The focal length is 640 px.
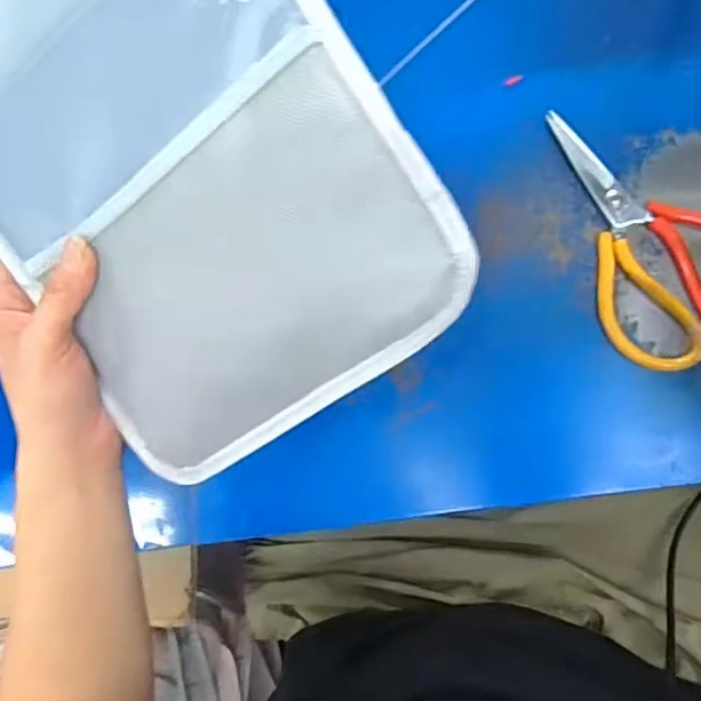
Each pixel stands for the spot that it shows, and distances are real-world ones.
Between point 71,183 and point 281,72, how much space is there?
144mm

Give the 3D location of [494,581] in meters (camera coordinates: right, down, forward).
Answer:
(0.114, 0.181, 0.482)

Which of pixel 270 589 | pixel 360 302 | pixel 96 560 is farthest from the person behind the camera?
pixel 270 589

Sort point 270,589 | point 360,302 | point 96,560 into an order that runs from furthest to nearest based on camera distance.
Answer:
point 270,589 → point 96,560 → point 360,302

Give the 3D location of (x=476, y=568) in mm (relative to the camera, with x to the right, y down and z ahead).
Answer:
(101, 175, 493)

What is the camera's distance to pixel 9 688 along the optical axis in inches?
14.33

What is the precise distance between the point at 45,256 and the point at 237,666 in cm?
45.1

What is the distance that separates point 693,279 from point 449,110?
0.681 feet

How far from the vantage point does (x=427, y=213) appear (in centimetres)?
32.3

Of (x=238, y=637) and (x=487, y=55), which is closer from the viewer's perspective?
(x=487, y=55)

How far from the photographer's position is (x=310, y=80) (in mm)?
330

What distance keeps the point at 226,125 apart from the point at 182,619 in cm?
41.5

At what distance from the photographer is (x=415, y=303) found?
335mm

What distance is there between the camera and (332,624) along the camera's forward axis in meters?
0.555

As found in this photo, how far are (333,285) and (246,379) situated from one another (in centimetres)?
7.7

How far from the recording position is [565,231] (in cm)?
46.3

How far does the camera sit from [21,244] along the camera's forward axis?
381 millimetres

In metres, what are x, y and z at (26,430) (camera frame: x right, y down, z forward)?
(-0.181, 0.047, 0.369)

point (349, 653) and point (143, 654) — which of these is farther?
point (349, 653)

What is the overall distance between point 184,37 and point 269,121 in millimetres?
68

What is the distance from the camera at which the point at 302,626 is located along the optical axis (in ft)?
1.778

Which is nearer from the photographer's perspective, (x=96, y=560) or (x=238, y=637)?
(x=96, y=560)

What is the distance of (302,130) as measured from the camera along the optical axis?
33.7 centimetres
